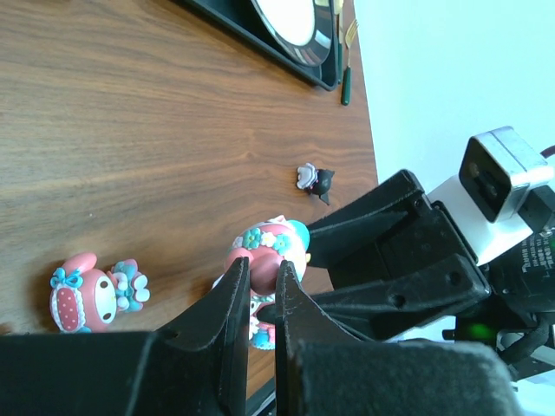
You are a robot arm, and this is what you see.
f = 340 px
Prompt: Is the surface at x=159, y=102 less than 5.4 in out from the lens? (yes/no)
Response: no

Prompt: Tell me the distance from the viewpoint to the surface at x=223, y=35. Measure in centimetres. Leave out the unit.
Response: 36.5

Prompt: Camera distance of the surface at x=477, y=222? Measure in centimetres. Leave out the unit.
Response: 20.4

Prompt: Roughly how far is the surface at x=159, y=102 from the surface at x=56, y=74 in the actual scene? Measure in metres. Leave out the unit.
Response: 0.080

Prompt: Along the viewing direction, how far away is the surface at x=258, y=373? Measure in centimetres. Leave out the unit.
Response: 36.6

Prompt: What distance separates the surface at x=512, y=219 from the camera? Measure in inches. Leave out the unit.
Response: 7.6

